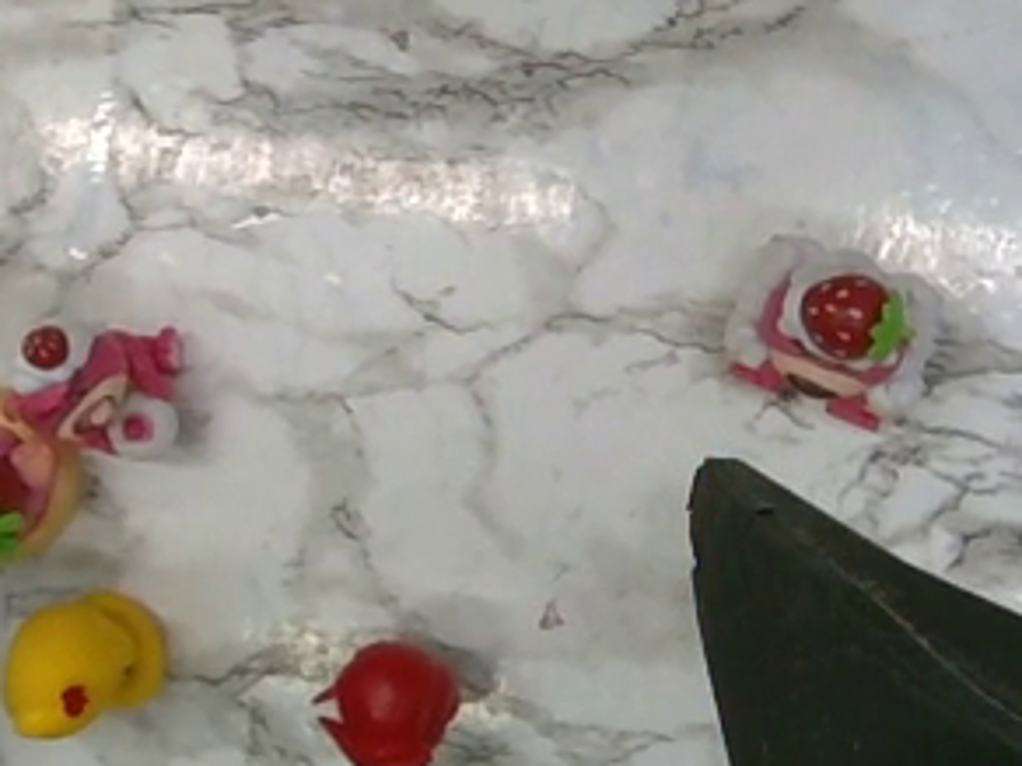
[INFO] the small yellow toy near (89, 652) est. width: 0.034 m
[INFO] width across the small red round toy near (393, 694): 0.033 m
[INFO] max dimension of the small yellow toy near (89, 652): 0.055 m
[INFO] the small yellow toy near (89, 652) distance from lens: 0.404 m
